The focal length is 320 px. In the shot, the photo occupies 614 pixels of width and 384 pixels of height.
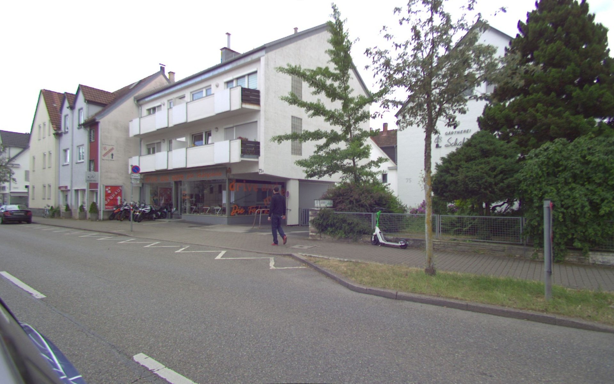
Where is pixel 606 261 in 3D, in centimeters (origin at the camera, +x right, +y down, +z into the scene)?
(645, 146, 677)

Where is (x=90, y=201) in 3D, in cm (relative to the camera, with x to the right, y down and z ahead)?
(-1667, 81, 2516)

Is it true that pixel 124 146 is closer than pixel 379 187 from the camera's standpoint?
No

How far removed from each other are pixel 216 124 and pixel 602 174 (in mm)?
17594

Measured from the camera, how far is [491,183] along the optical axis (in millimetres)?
7941

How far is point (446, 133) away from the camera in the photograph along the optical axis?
18.1 m

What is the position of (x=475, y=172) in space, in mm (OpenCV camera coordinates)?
(4355, -437, 8039)

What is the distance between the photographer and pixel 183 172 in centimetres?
2136

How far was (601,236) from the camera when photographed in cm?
678

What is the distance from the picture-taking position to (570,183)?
729 centimetres

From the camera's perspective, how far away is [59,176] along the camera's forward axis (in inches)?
1152

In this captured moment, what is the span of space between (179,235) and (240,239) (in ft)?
13.1

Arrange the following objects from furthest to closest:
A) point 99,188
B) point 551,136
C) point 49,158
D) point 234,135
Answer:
1. point 49,158
2. point 99,188
3. point 234,135
4. point 551,136

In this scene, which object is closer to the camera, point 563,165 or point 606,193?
point 606,193

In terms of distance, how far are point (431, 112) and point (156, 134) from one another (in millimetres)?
22404

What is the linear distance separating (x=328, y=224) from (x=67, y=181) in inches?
1069

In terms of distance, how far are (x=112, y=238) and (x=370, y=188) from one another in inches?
437

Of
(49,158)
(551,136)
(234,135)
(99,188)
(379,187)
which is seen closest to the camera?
(551,136)

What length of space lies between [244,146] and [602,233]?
13984 millimetres

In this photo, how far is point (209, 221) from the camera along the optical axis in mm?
19614

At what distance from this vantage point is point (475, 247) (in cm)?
834

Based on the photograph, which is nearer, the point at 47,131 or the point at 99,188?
the point at 99,188

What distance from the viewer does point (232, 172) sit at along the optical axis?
60.8 ft
